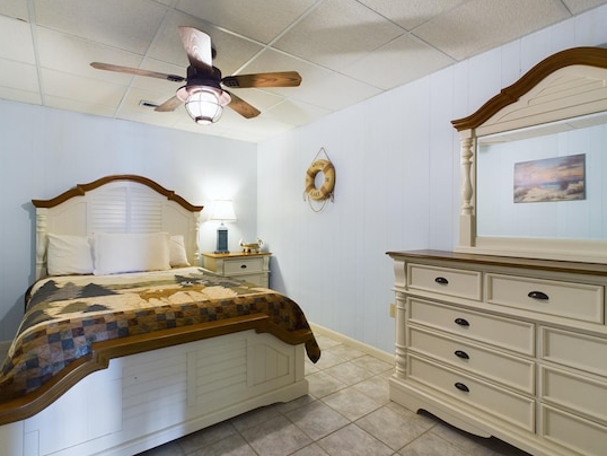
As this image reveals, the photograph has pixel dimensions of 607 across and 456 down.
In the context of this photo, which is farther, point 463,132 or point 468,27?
point 463,132

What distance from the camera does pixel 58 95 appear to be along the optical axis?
2821 mm

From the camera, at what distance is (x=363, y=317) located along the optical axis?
3.10 meters

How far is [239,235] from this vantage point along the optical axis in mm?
4485

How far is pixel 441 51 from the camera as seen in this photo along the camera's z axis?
2287mm

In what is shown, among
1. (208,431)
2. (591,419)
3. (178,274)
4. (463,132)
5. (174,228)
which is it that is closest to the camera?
(591,419)

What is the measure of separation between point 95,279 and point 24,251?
102cm

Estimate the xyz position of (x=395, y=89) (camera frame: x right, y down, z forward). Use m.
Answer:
(0.79, -1.20, 2.85)

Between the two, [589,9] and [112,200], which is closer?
[589,9]

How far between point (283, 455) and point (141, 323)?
1036 mm

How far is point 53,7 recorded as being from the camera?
1.69 meters

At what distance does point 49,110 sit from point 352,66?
3.04 metres

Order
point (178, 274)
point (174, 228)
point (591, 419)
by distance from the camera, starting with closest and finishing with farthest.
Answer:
1. point (591, 419)
2. point (178, 274)
3. point (174, 228)

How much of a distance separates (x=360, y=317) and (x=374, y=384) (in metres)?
0.72

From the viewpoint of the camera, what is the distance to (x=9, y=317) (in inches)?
113

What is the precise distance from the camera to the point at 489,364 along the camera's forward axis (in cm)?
183

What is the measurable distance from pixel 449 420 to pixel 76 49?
3396 millimetres

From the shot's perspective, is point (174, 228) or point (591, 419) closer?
point (591, 419)

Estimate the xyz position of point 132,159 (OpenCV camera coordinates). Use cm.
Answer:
(-199, -79, 359)

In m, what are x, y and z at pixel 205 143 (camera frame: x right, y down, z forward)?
(-1.30, -1.11, 4.16)

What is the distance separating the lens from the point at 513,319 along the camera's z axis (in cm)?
175

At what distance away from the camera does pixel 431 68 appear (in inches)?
99.0

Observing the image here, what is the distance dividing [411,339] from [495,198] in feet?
3.66
